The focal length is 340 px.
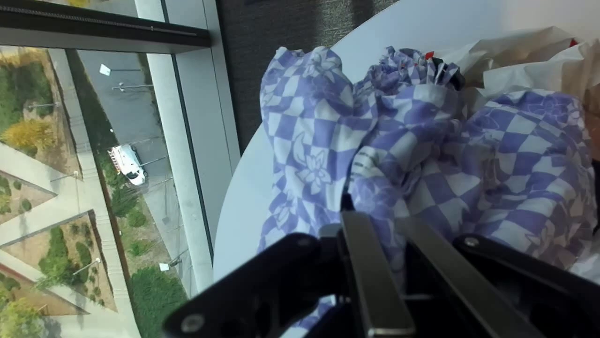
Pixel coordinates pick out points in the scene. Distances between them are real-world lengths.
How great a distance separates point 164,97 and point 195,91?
0.500ft

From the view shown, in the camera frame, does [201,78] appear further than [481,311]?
Yes

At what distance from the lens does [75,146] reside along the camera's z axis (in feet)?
4.197

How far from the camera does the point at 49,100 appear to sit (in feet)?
3.919

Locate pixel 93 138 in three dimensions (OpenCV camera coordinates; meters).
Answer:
(-0.799, -0.123, 1.322)

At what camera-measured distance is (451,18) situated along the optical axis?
0.378 m

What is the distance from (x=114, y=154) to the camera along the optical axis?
139.2cm

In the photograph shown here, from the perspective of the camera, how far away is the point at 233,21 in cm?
126.4

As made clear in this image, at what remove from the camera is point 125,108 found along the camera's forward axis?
4.578 feet

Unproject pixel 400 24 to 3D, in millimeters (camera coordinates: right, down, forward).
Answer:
(117, -172, 405)

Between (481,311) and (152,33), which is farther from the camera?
(152,33)

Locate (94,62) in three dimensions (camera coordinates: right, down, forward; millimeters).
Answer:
(-773, -405, 1285)

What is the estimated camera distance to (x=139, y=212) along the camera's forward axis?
1515 mm

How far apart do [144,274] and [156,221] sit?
0.253 metres

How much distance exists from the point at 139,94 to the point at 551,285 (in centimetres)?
156.8

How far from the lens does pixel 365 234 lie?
4.43 inches

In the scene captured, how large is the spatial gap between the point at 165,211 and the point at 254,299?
164.5 cm

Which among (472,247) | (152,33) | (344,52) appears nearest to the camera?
(472,247)

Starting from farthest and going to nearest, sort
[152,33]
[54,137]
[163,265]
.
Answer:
[163,265] > [54,137] > [152,33]

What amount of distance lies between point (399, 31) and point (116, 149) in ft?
4.314

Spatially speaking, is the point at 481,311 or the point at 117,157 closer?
the point at 481,311

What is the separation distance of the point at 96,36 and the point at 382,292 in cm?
107.1

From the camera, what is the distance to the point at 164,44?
3.845 feet
